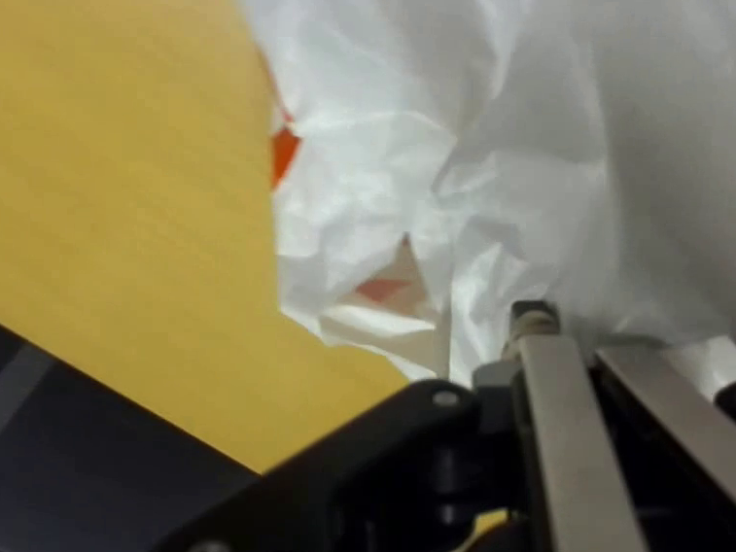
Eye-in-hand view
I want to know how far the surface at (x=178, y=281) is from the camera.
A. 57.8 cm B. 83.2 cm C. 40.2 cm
A.
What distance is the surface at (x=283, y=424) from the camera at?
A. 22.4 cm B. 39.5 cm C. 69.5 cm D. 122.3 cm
C.
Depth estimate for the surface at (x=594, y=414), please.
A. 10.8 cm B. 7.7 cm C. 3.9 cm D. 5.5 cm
A.
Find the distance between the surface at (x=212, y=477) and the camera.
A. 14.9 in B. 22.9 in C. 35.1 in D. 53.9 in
C.
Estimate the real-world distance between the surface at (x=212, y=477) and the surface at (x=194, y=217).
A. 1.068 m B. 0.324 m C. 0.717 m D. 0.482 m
D.
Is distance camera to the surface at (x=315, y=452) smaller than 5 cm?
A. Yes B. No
B.
